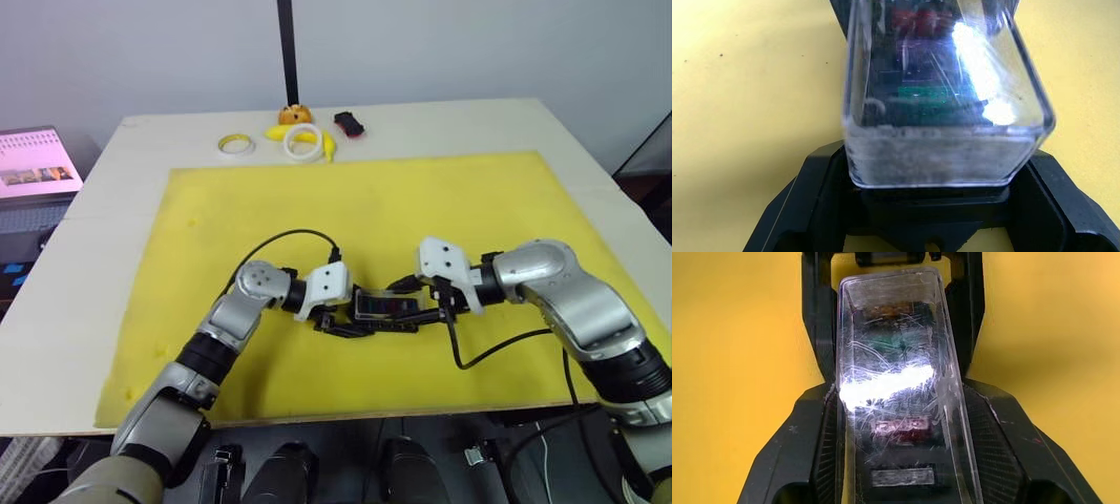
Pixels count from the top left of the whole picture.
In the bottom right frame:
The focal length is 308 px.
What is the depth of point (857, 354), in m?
0.101
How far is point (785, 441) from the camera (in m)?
0.067
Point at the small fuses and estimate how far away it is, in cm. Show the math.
Pixel: (904, 477)
Edge pixels: (871, 479), (934, 476)
Size in the image = √((934 - 871)² + (479 - 476)²) = 63 px
Real size ≈ 1.6 cm
Depth = focal length × real size / size in the image = 308 × 1.6 / 63 = 7.8 cm
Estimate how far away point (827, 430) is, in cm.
7.4
